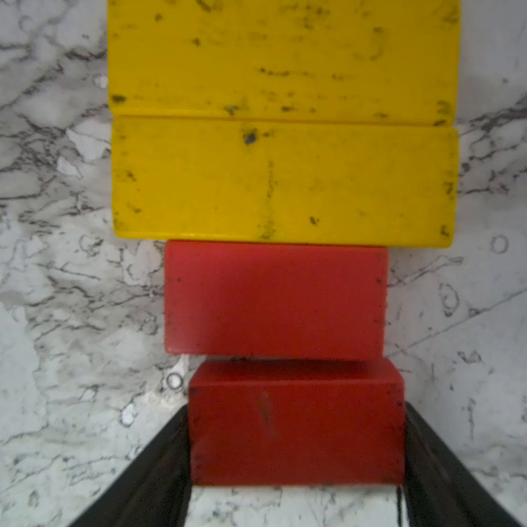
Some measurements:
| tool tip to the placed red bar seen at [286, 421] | 0.02 meters. |
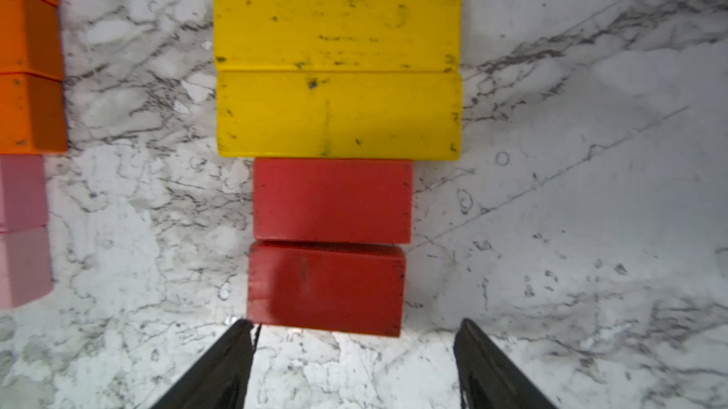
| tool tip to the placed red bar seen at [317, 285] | 0.02 meters. |
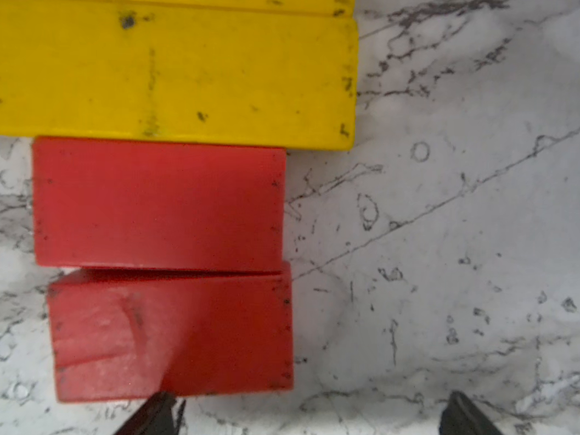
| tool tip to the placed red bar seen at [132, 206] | 0.07 meters. |
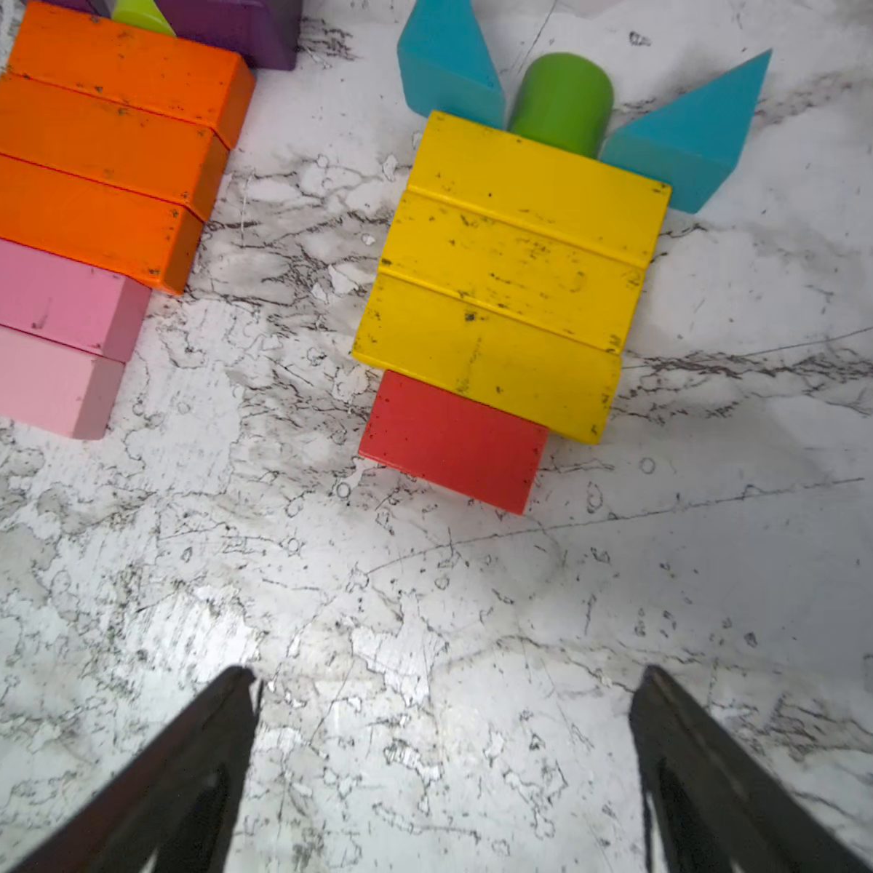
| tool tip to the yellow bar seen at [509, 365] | 0.11 meters. |
